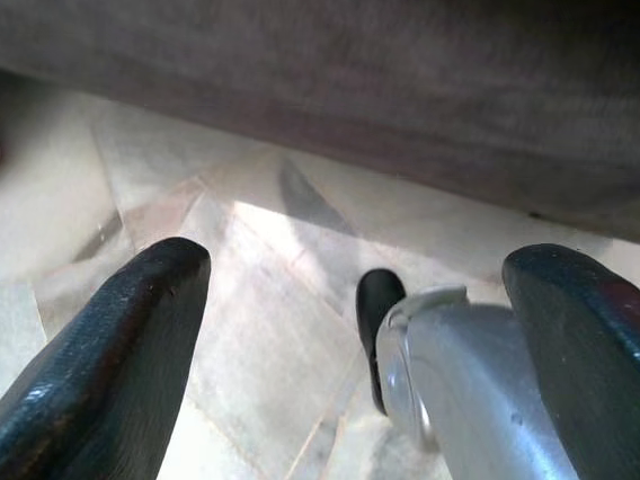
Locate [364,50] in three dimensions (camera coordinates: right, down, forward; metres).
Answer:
(0.024, -0.103, 0.244)

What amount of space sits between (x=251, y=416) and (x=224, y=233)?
0.837 ft

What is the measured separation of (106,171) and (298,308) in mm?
357

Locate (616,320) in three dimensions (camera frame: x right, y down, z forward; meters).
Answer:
(0.044, 0.012, 0.066)

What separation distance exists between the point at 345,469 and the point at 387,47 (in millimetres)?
546

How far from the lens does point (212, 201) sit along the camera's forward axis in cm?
66.6

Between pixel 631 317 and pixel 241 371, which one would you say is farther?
pixel 241 371

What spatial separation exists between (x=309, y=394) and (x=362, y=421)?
7.9 centimetres

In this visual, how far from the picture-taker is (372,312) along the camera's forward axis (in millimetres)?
591

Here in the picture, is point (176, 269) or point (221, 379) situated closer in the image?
point (176, 269)

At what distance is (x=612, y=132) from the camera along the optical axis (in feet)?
0.75

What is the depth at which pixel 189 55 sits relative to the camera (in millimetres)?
288

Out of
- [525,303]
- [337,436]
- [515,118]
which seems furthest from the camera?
[337,436]

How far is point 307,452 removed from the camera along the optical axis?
61.2cm

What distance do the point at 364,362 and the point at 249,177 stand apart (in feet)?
1.01

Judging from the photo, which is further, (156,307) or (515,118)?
(515,118)

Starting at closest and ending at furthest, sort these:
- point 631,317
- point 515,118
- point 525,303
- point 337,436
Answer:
point 631,317 < point 525,303 < point 515,118 < point 337,436

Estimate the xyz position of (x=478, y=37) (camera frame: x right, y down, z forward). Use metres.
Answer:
(0.079, -0.101, 0.223)

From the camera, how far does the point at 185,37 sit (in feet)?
0.91

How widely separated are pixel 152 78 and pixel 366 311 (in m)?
0.39

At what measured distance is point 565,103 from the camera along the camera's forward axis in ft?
0.74

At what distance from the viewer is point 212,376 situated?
636 mm

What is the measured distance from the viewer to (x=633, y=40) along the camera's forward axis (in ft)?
0.67
